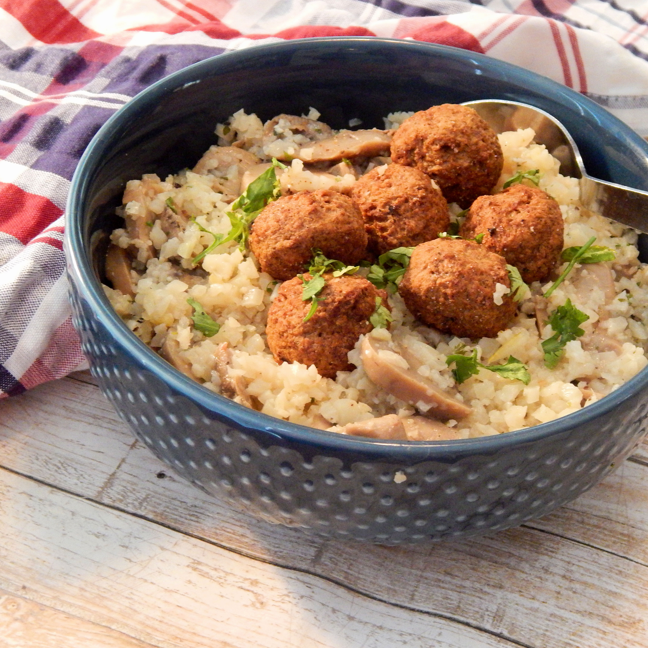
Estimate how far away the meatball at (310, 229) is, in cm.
48.7
